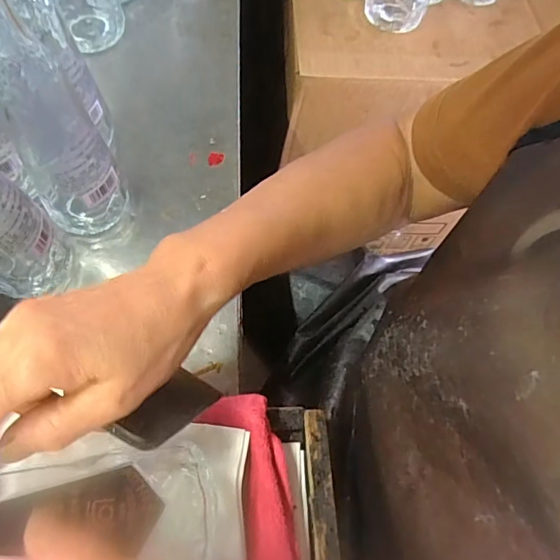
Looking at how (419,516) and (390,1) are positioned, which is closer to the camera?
(419,516)

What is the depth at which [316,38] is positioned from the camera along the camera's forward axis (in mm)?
576

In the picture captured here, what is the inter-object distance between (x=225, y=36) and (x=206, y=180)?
0.543ft

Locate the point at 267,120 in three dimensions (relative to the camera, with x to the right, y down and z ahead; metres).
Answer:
(-0.024, -0.253, 0.751)

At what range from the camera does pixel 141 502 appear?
0.689 feet

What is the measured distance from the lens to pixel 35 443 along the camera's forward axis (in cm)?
19.5

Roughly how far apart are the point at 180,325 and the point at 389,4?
1.797 feet

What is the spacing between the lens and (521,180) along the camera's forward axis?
253 mm

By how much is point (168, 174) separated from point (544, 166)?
0.288 metres

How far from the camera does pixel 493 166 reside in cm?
28.1

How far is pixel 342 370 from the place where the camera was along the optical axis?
37.3 cm

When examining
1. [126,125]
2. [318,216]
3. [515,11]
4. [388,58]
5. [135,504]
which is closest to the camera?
[135,504]

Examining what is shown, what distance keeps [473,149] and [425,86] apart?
35.3cm

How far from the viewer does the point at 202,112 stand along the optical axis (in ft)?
1.450

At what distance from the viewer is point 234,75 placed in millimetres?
453

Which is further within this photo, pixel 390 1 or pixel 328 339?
pixel 390 1

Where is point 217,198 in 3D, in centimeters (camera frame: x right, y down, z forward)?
(-5.7, -7.1, 41.0)

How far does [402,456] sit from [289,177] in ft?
0.570

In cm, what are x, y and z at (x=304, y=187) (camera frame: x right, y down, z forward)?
(1.3, -5.6, 28.8)

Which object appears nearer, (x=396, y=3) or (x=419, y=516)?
(x=419, y=516)

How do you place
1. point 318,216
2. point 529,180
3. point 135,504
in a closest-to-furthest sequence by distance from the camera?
point 135,504
point 529,180
point 318,216

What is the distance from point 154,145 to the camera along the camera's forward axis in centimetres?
42.6

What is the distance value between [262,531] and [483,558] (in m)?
0.109
